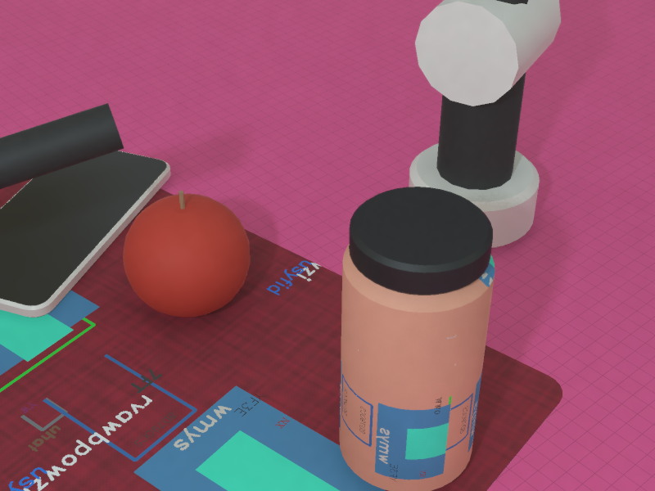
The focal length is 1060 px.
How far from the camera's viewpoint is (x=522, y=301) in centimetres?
59.8

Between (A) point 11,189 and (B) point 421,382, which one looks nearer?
(B) point 421,382

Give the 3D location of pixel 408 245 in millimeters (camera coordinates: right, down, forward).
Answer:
(32, 0, 417)

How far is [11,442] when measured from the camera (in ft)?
1.678

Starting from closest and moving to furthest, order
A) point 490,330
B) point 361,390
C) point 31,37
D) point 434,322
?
point 434,322 → point 361,390 → point 490,330 → point 31,37

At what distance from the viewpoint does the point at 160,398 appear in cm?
53.6

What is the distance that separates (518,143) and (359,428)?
1.066 feet

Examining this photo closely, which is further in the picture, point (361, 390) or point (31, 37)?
point (31, 37)

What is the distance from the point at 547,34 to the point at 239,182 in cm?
22.2

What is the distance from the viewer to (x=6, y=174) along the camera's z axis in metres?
0.470

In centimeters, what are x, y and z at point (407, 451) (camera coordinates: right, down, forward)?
(3.5, 9.0, 46.4)

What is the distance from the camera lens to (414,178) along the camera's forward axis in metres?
0.638

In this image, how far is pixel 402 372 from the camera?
436 millimetres

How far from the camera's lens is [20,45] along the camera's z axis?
0.846 meters

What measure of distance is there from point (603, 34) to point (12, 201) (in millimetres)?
491

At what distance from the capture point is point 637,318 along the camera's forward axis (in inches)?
23.09

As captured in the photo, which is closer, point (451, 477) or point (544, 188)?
point (451, 477)

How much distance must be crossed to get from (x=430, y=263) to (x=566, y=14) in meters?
0.554

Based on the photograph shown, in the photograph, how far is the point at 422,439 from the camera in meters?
0.460

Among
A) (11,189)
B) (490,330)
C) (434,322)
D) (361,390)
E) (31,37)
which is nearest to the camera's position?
(434,322)

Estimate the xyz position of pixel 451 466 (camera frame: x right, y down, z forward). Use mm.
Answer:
(56, 100, 479)

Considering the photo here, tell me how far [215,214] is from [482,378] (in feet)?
0.535

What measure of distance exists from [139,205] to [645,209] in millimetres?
318
